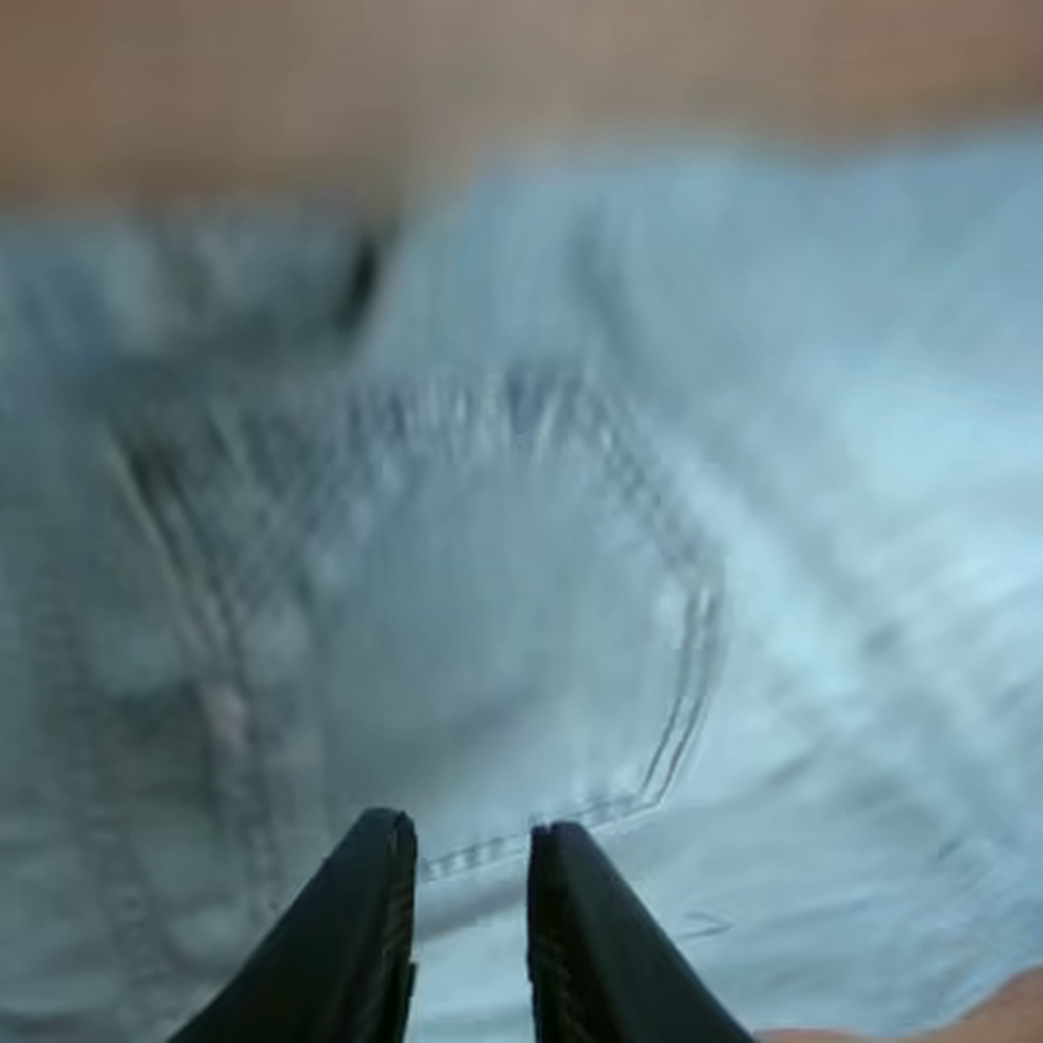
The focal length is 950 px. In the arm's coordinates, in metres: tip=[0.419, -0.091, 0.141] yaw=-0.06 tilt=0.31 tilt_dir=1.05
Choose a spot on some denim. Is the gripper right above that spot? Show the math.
Denim: pixel (786, 522)
Going straight down, the gripper lands at: (392, 555)
Gap right in the image ≈ 0.106 m
Gap up in the image ≈ 0.007 m
Image right, in the arm's axes = (cos(yaw), sin(yaw)) = (cos(-0.06), sin(-0.06)) = (0.998, -0.060)
Image up, in the arm's axes = (-sin(yaw), cos(yaw)) = (0.060, 0.998)
Move = gap right × image right + gap up × image up = 0.106 × (0.998, -0.060) + 0.007 × (0.060, 0.998) = (0.106, 0.001) m
Goal = tip + move = (0.419, -0.091) + (0.106, 0.001) = (0.525, -0.090) m
Distance to move = √(0.106² + 0.001²) = 0.106 m
Lined up (within 0.02 m)? 0.106 ≥ 0.02, so no
